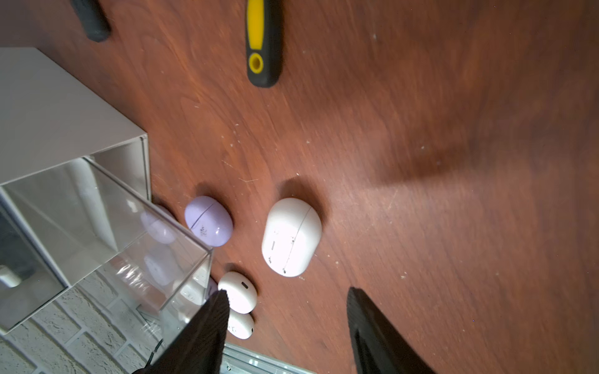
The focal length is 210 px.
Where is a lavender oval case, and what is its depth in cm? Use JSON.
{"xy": [209, 221], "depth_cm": 18.3}
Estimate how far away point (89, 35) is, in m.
0.16
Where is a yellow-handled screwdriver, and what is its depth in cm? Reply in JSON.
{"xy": [263, 13], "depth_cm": 9.3}
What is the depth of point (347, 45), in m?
0.10
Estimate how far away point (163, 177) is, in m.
0.22
